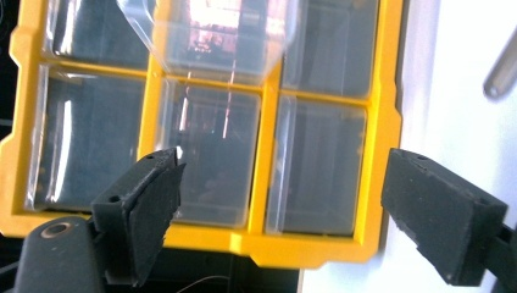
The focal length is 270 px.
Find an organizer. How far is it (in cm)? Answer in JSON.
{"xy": [248, 82], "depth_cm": 21.8}
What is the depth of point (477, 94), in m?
0.16
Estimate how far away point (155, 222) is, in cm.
8.0
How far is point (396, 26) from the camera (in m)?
0.23
